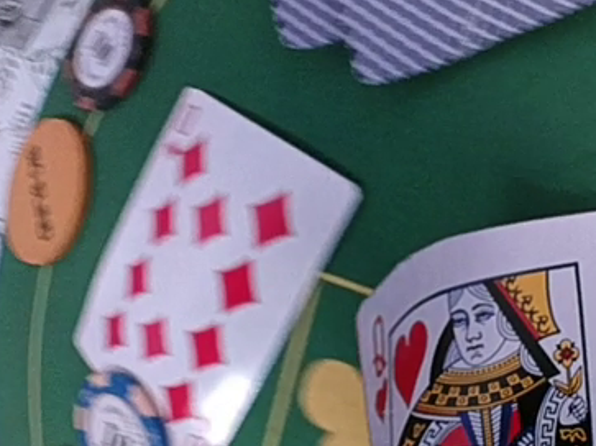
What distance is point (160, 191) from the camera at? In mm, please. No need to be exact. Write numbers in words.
one hundred forty-eight millimetres
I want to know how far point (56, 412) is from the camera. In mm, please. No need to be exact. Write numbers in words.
one hundred sixty-six millimetres
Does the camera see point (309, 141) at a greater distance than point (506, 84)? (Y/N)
Y
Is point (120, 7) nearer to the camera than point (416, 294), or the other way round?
point (416, 294)
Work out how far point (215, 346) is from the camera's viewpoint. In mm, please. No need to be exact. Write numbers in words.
one hundred thirty-two millimetres
